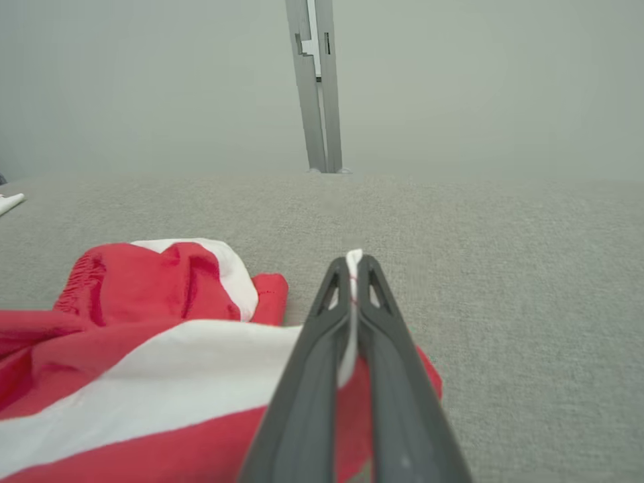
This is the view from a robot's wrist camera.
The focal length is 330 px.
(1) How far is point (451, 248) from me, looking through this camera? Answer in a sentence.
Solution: The distance from the camera to point (451, 248) is 26 centimeters.
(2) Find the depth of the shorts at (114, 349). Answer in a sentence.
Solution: The shorts at (114, 349) lies at roughly 15 centimeters from the camera.
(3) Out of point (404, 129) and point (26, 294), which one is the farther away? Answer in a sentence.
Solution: As for point (404, 129) and point (26, 294), the farther away is point (404, 129).
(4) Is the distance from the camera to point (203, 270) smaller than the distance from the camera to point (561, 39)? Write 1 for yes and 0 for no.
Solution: 1
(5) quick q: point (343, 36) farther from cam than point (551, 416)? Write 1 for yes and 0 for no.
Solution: 1
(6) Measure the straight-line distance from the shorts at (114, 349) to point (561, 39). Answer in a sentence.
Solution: The shorts at (114, 349) and point (561, 39) are 70 centimeters apart.
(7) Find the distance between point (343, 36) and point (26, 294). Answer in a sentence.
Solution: Going straight from point (343, 36) to point (26, 294) covers 58 centimeters.
